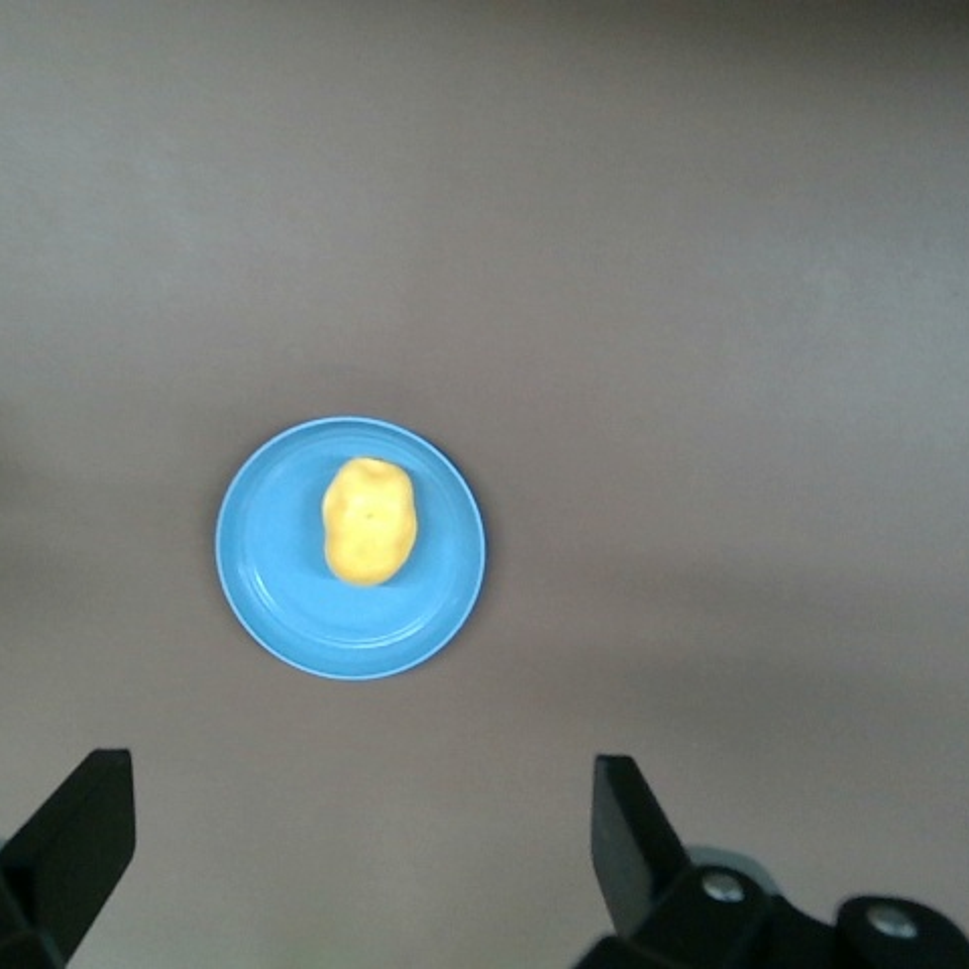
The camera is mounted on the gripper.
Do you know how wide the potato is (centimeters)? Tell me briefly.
roughly 6.5 centimetres
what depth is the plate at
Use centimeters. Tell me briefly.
Looks like 59.8 centimetres.
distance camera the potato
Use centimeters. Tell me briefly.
Somewhere near 54.0 centimetres.
